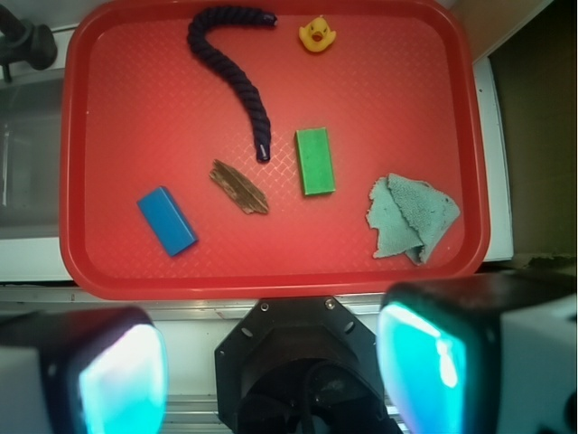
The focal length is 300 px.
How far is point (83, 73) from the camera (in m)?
0.29
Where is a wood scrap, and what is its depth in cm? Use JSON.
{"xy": [239, 188], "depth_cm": 28.8}
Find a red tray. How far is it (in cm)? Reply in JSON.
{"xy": [271, 279], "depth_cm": 28.2}
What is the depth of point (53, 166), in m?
0.30
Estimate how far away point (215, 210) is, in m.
0.29
